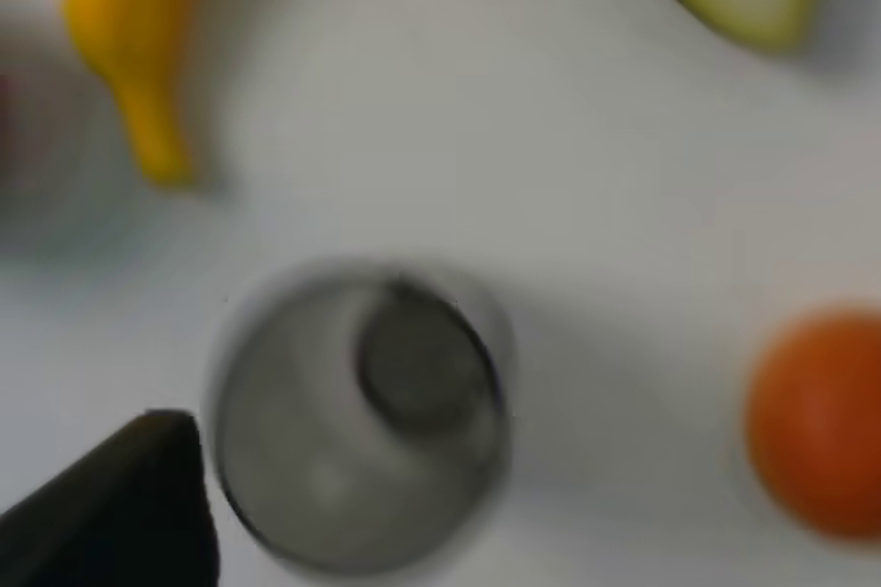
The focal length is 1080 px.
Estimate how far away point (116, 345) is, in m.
0.37
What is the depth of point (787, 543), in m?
0.37
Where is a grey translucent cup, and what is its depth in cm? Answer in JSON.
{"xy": [363, 417], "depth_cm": 29.9}
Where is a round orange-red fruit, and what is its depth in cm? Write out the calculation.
Pixel: (860, 417)
Edge pixels: (858, 308), (858, 538)
Size in pixels = 538 - 308 = 230 px
Physical size ≈ 6.9 cm
Depth = focal length · physical size / size in pixels = 1080 · 6.9 / 230 = 32.4 cm
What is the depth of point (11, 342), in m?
0.37
